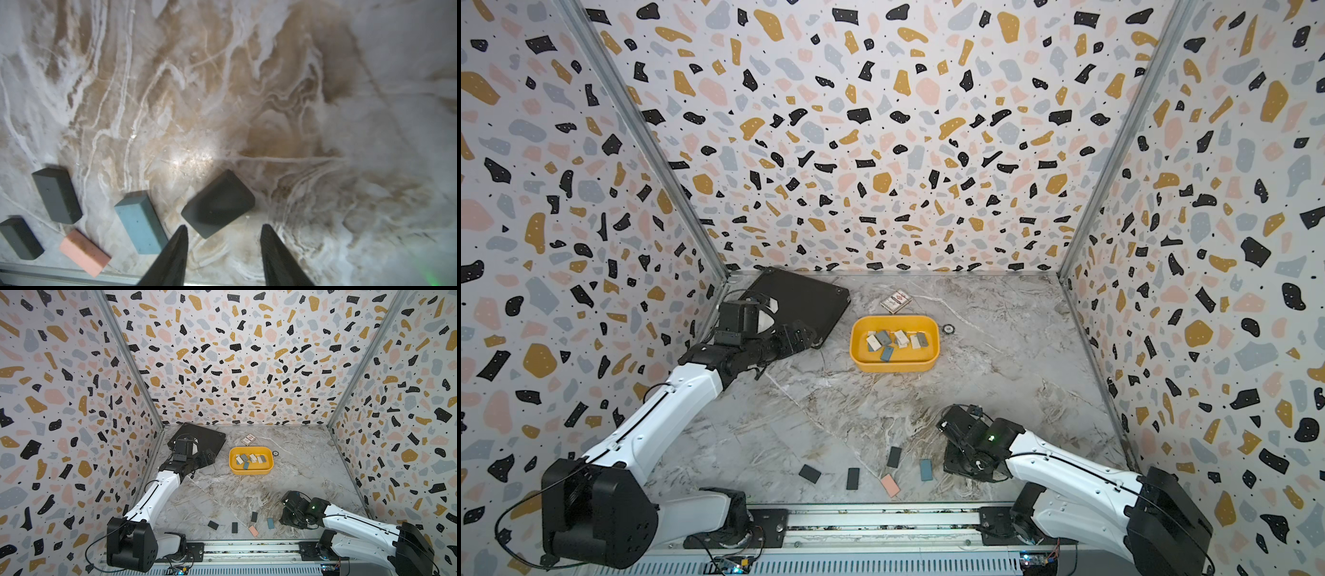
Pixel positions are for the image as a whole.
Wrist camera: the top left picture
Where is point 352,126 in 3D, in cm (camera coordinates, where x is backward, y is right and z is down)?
(-7.8, 6.2, -0.7)

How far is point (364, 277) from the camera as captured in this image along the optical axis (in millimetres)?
104

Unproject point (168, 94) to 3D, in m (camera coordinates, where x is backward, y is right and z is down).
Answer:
(-0.092, -0.033, -0.026)

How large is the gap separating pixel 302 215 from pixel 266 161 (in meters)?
0.041

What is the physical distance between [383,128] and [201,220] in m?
0.110

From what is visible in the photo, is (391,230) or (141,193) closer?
(391,230)

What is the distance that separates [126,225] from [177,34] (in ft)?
0.418

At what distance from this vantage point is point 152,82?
0.092 metres

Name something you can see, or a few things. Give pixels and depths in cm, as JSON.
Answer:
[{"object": "dark eraser", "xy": [218, 202], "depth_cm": 9.9}]

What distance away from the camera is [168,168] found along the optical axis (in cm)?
10.9

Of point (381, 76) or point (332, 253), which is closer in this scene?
point (381, 76)

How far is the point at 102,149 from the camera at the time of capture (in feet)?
0.380

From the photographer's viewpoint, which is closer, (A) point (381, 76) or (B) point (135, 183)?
(A) point (381, 76)

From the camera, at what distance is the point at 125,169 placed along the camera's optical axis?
11.7cm

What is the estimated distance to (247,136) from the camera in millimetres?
91

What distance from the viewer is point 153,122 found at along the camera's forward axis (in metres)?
0.100

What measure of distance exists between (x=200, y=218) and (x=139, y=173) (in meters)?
0.053

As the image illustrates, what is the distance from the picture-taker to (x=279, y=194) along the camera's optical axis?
98mm
